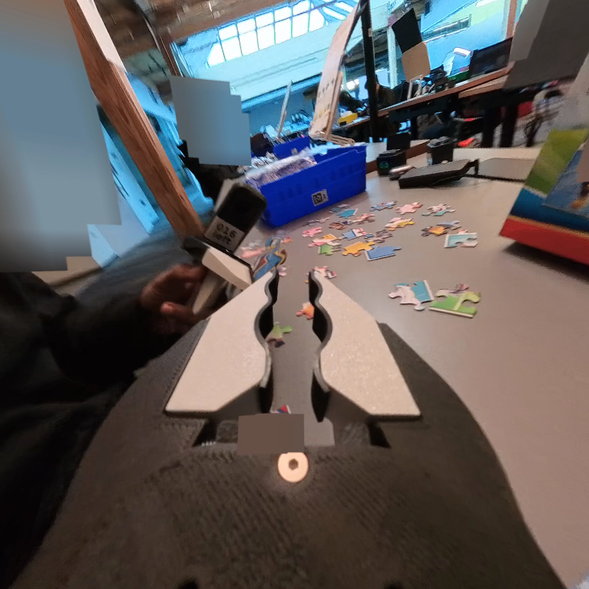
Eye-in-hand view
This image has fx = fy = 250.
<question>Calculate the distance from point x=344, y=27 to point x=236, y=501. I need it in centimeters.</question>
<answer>About 157.2 cm, straight-line.</answer>
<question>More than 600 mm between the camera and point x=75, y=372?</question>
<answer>no</answer>
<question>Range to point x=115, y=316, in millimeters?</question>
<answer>Its depth is about 298 mm.</answer>
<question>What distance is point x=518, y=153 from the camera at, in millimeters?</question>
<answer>539 mm, roughly.</answer>
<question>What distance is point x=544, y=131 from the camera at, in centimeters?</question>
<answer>I'd estimate 213.5 cm.</answer>
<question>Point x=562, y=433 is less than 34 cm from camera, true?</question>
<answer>yes</answer>
